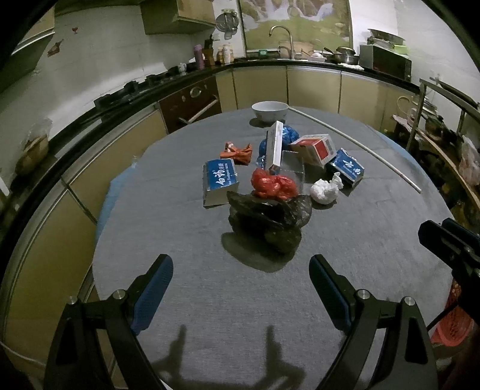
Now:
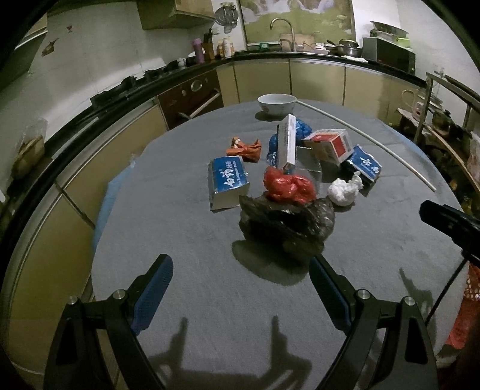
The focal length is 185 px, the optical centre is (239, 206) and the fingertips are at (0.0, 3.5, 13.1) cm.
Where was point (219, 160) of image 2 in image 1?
[213, 163]
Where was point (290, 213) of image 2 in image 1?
[269, 205]
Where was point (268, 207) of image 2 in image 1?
[252, 202]
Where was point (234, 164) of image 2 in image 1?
[225, 165]
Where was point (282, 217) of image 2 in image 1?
[264, 210]
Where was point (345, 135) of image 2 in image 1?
[327, 140]
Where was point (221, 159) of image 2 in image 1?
[214, 161]
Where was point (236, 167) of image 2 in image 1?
[227, 168]
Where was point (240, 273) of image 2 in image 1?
[229, 262]
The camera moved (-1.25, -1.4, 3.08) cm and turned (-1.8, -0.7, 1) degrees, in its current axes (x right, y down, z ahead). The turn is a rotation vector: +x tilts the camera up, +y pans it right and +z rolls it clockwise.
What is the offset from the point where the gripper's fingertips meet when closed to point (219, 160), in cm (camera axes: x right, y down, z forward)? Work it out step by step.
Match in image 1: (213, 163)
Lens distortion: small
Without the rotation = (213, 163) rotated by (1.8, 0.7, -1) degrees = (214, 157)
Shift in x = 214 - 219 = -5 px, too small to triangulate
Depth ≈ 31.5 cm
Right of the camera = (x - centre x) * depth / focal length = (219 - 239) * 31.5 / 185 = -3.4 cm
Down from the camera = (y - centre y) * depth / focal length = (160 - 206) * 31.5 / 185 = -7.8 cm
Offset = (right, down, depth) - fingertips = (-3.4, -7.8, 31.5) - (0.0, 3.5, 13.1) = (-3.4, -11.3, 18.4) cm
Between the fingers? no
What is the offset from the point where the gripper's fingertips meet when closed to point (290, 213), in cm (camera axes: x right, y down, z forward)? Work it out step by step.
Match in image 1: (269, 205)
Lens distortion: small
Without the rotation = (269, 205) rotated by (1.8, 0.7, -1) degrees = (271, 199)
Shift in x = 271 - 290 = -19 px
Pixels from centre = 271 - 239 = 32 px
Depth = (focal length * move right - pixels from centre * move ahead) / shift = (185 * (-1.25) - 32 * 3.08) / (-19) = (-231.25 - 98.56) / (-19) = -329.81 / (-19) = 17.4 cm
Right of the camera ≈ 5.0 cm
Down from the camera ≈ 0.7 cm
Offset = (right, down, depth) - fingertips = (5.0, 0.7, 17.4) - (0.0, 3.5, 13.1) = (5.0, -2.8, 4.3) cm
Between the fingers? no
